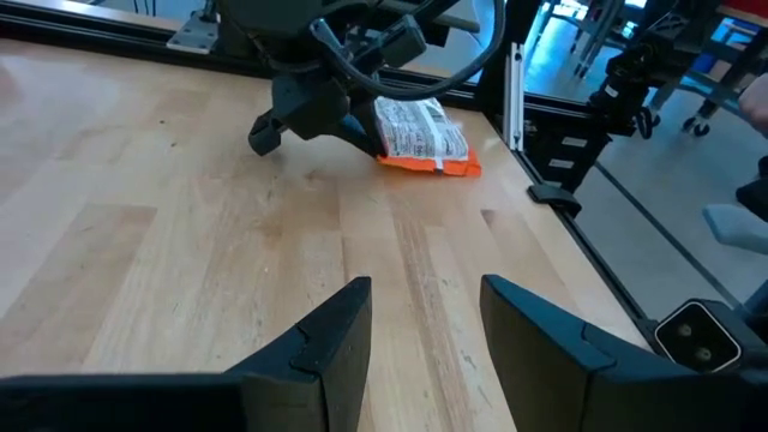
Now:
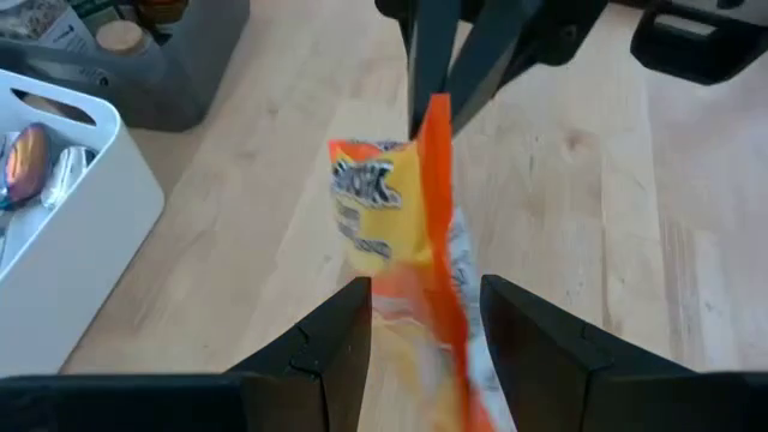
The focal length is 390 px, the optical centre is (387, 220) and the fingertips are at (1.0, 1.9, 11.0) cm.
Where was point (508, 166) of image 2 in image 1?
[244, 200]
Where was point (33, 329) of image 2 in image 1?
out of view
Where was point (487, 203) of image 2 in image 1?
[219, 232]
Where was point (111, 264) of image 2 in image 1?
out of view
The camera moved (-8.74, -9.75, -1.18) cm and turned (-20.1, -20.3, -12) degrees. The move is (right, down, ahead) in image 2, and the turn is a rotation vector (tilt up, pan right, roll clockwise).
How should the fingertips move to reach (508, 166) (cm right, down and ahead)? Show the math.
In image 1: (244, 200)
Lens distortion: small
Corrected for the turn = (244, 200) rotated by (20.1, 20.3, 12) degrees = (405, 43)
Shift in y = 43 - 166 = -123 px
Pixels from centre = 43 - 220 = -177 px
Depth = (focal length * move down - pixels from centre * move ahead) / shift = (390 * (-9.75) - (-177) * (-1.18)) / (-123) = (-3802.5 - 208.86) / (-123) = -4011.36 / (-123) = 32.6 cm
Right of the camera = (x - centre x) * depth / focal length = (508 - 387) * 32.6 / 390 = 10.1 cm
Down from the camera = (y - centre y) * depth / focal length = (166 - 220) * 32.6 / 390 = -4.5 cm
From the fingertips = (right, down, depth) - fingertips = (10.1, -4.5, 32.6) - (1.0, 1.9, 11.0) = (9.1, -6.4, 21.6) cm
Between the fingers? no
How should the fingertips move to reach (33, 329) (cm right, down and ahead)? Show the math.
In image 1: out of view, so can't triangulate
Depth ~ 20.3 cm
Right of the camera ~ -18.7 cm
Down from the camera ~ 5.8 cm
From the fingertips = (right, down, depth) - fingertips = (-18.7, 5.8, 20.3) - (1.0, 1.9, 11.0) = (-19.7, 3.9, 9.3) cm
Between the fingers? no
